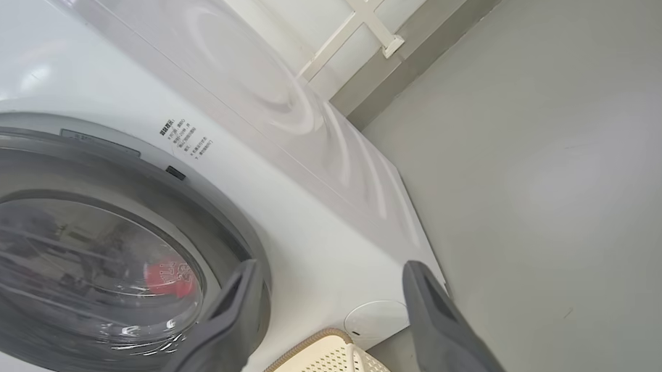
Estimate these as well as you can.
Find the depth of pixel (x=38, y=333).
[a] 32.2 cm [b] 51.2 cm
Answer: [b] 51.2 cm
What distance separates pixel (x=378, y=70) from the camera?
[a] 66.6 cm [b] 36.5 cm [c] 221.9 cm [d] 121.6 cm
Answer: [d] 121.6 cm
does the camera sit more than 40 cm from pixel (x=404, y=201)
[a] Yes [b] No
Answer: [a] Yes
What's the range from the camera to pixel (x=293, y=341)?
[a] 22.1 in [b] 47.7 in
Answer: [a] 22.1 in
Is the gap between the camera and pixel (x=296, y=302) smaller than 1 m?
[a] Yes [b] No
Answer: [a] Yes
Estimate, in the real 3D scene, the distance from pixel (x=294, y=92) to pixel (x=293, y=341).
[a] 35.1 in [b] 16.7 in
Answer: [b] 16.7 in
